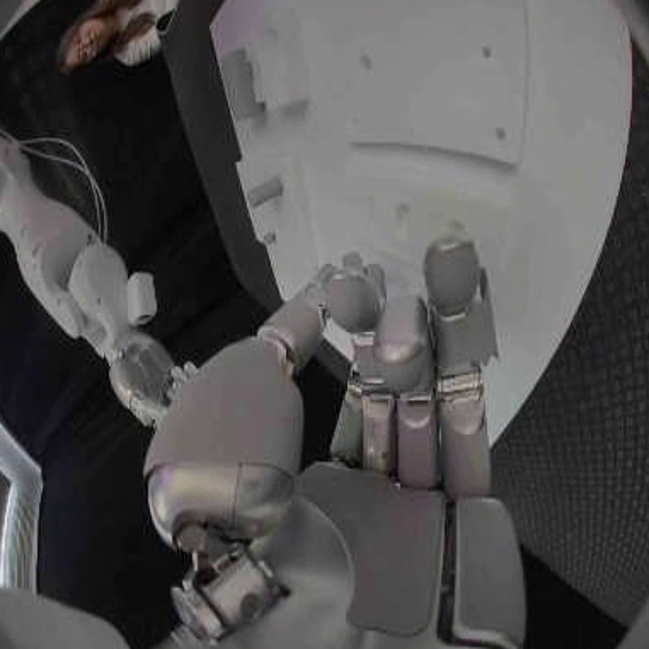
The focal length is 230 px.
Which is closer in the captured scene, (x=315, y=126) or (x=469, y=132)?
(x=469, y=132)

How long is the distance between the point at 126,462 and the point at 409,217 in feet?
4.237

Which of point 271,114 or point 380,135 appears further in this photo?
point 271,114

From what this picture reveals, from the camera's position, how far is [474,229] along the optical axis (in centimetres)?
10.5

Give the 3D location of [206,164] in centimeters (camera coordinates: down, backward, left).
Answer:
(-30.2, -45.4, 27.3)

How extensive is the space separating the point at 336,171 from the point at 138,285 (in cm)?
24.5

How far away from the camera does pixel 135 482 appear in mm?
705

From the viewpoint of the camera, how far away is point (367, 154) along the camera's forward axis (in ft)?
0.475

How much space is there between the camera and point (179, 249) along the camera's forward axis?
1.101 m

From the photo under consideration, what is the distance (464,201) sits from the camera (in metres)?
0.102

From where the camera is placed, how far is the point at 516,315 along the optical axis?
10.9 cm

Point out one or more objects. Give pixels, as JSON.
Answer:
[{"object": "board", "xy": [472, 77]}]

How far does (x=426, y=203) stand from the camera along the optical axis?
0.121 metres

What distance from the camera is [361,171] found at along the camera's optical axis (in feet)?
0.488

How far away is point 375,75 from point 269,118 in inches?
5.73

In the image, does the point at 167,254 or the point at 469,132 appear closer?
the point at 469,132

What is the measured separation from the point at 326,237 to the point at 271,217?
0.301ft

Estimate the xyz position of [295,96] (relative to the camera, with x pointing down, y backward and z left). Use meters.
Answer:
(-0.143, -0.148, 0.022)
